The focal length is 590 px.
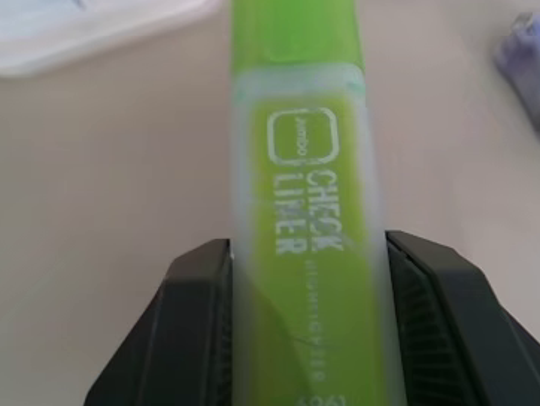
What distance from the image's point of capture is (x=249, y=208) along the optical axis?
92 mm

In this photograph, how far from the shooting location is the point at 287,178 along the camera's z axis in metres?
0.09

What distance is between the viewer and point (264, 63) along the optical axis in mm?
104

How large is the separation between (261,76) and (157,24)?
0.10 metres

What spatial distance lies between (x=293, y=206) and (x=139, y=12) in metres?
0.13

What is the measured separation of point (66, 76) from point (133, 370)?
0.14 m

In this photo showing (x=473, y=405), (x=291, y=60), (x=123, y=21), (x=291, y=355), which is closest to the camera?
(x=473, y=405)

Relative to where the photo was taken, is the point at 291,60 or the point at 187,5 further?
the point at 187,5

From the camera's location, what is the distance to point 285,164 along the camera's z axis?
94mm

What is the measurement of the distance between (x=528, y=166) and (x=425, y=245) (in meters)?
0.10

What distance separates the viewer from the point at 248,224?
91 millimetres

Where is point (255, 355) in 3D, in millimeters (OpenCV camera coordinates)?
(-2, 21, 81)

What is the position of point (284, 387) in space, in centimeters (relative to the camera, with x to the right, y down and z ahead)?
(0.2, 2.5, 7.9)

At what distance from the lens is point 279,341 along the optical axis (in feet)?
0.27

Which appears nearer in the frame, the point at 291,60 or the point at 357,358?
the point at 357,358

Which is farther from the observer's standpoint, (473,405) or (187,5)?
(187,5)

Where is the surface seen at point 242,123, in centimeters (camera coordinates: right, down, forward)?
(-0.5, -1.4, 10.0)

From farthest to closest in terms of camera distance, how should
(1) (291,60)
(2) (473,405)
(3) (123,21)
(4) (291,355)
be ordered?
(3) (123,21) > (1) (291,60) > (4) (291,355) > (2) (473,405)

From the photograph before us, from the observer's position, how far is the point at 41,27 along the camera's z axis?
0.625 feet

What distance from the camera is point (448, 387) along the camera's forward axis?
0.211ft

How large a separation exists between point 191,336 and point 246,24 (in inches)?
2.59

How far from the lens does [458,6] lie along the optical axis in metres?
0.20
